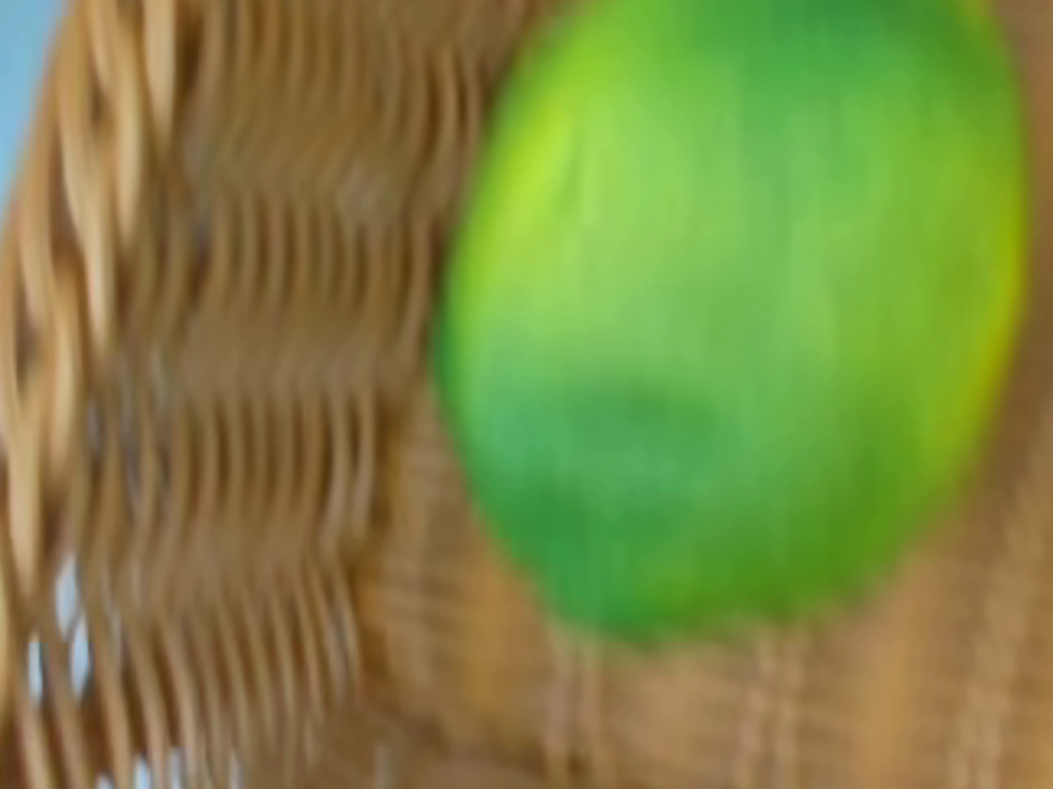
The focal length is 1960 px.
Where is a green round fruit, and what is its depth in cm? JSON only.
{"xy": [738, 252], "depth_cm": 19.2}
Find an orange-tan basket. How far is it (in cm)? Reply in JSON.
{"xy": [203, 418], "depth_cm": 20.8}
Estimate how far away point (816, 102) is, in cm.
19.3
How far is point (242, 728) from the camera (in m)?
0.223
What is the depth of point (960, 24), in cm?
20.5
